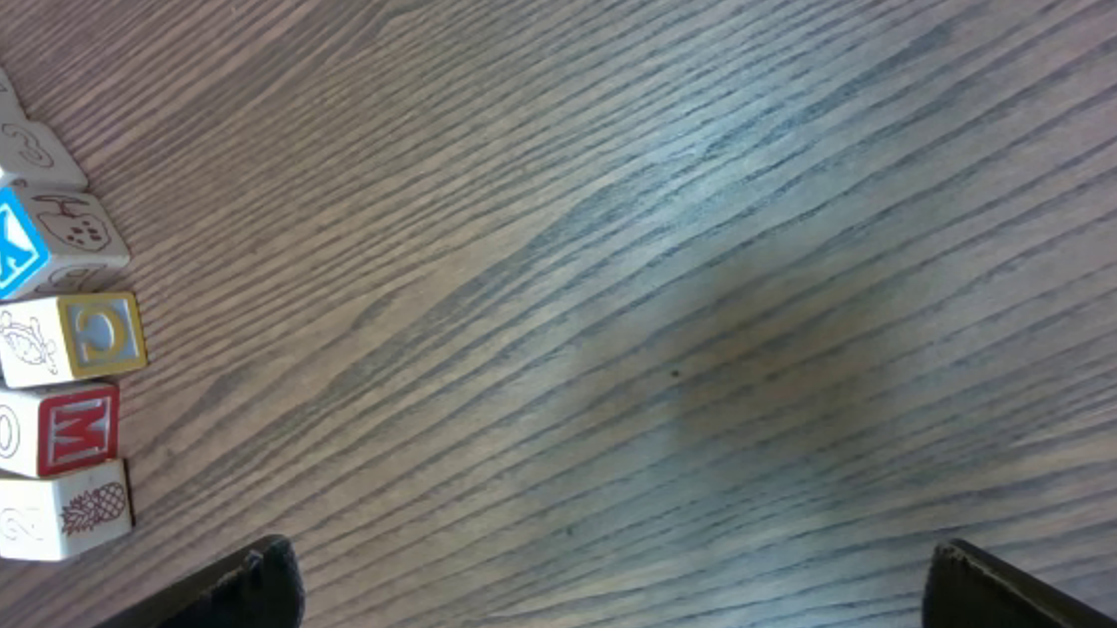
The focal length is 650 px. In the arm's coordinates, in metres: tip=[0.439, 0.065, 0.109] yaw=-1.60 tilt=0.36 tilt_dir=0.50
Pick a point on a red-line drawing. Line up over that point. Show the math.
Red-line drawing: at (98, 505)
Spot straight below the gripper: (678, 404)
Offset right in the image ≈ -0.221 m
Offset up in the image ≈ -0.049 m
Image right, in the arm's axes = (cos(yaw), sin(yaw)) = (cos(-1.60), sin(-1.60)) = (-0.029, -1.000)
Image up, in the arm's axes = (-sin(yaw), cos(yaw)) = (1.000, -0.029)
Move = offset right * image right + offset up * image up = -0.221 * (-0.029, -1.000) + (-0.049) * (1.000, -0.029) = (-0.043, 0.222) m
Target = tip + move = (0.439, 0.065) + (-0.043, 0.222) = (0.396, 0.287) m
Distance to move = sqrt((-0.043)^2 + 0.222^2) = 0.226 m
Lined up to begin with (within 0.02 m)? 0.226 >= 0.02, so no
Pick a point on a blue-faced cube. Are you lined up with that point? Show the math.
Blue-faced cube: at (48, 242)
Spot straight below the gripper: (678, 404)
Offset right in the image ≈ -0.215 m
Offset up in the image ≈ 0.051 m
Image right, in the arm's axes = (cos(yaw), sin(yaw)) = (cos(-1.60), sin(-1.60)) = (-0.029, -1.000)
Image up, in the arm's axes = (-sin(yaw), cos(yaw)) = (1.000, -0.029)
Move = offset right * image right + offset up * image up = -0.215 * (-0.029, -1.000) + 0.051 * (1.000, -0.029) = (0.057, 0.214) m
Target = tip + move = (0.439, 0.065) + (0.057, 0.214) = (0.496, 0.279) m
Distance to move = sqrt(0.057^2 + 0.214^2) = 0.221 m
Lined up (within 0.02 m)? 0.221 >= 0.02, so no
